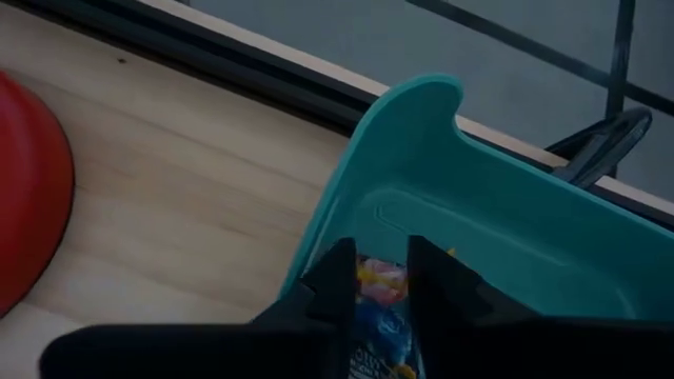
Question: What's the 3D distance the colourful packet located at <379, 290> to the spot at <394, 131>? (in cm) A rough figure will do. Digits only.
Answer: 7

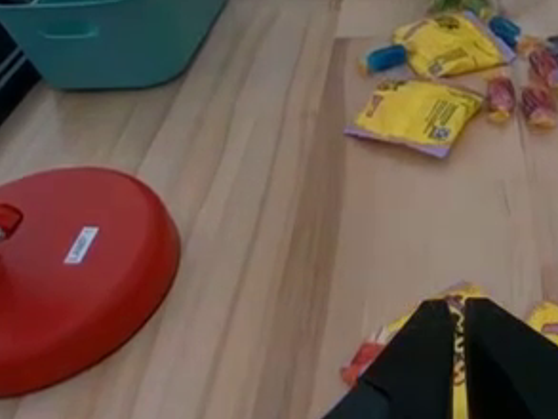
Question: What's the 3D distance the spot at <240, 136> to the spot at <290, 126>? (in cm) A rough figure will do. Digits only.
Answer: 4

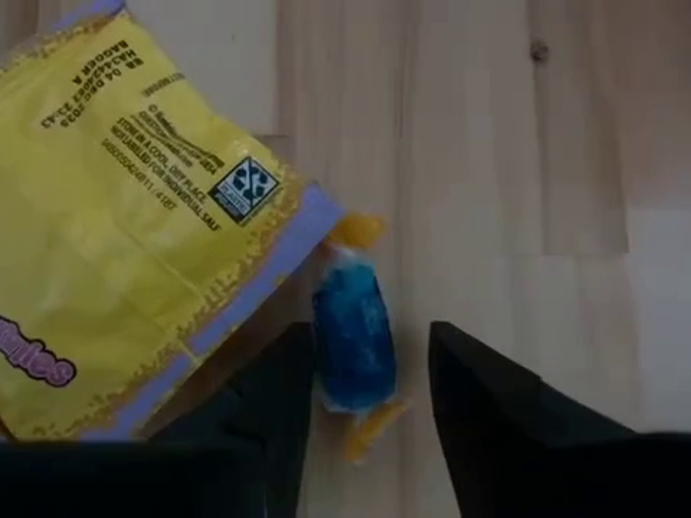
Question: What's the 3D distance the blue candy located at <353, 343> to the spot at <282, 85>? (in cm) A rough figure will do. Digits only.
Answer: 6

